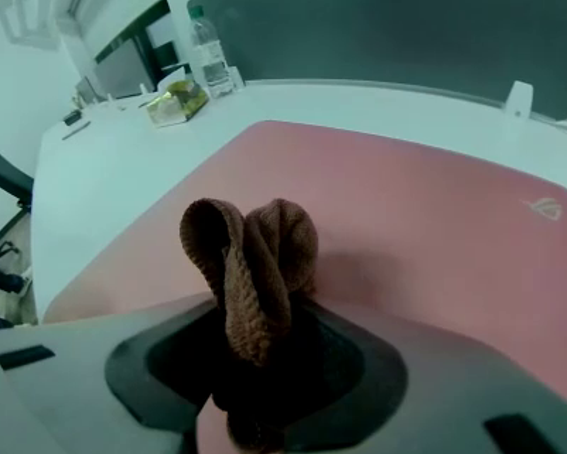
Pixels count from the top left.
Comparing how far the surface at (382, 57) and the surface at (378, 174) are from the camera, the farther is the surface at (382, 57).
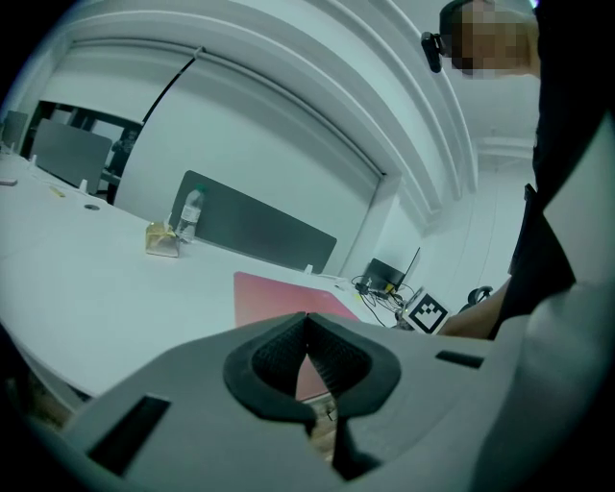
Comparing how far the surface at (414, 132) and the surface at (432, 205) are from the camera, the farther is the surface at (432, 205).
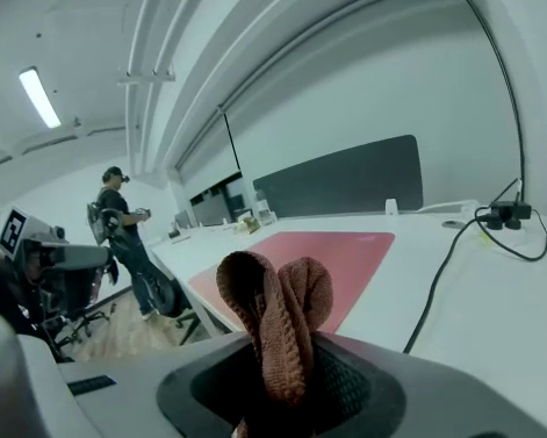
Comparing how far the surface at (155, 213) and the surface at (300, 160) are from the camera, the farther is the surface at (155, 213).
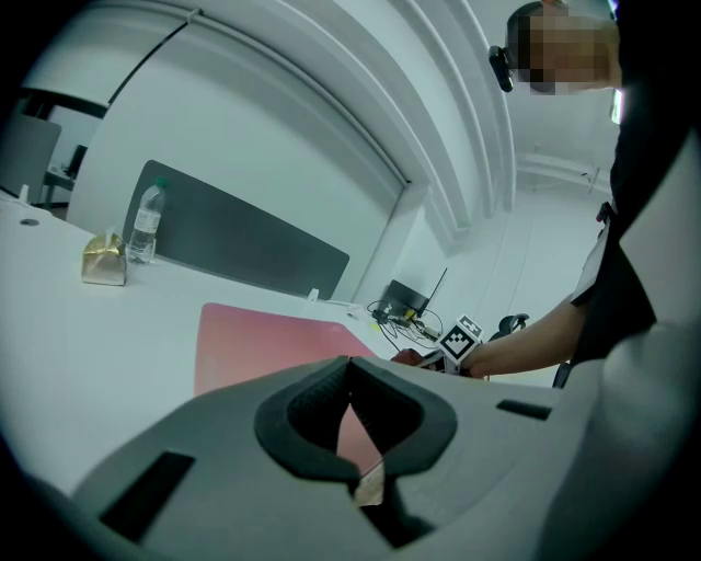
Comparing how far the surface at (359, 276) and the surface at (253, 231) are from the camera, the farther is the surface at (359, 276).
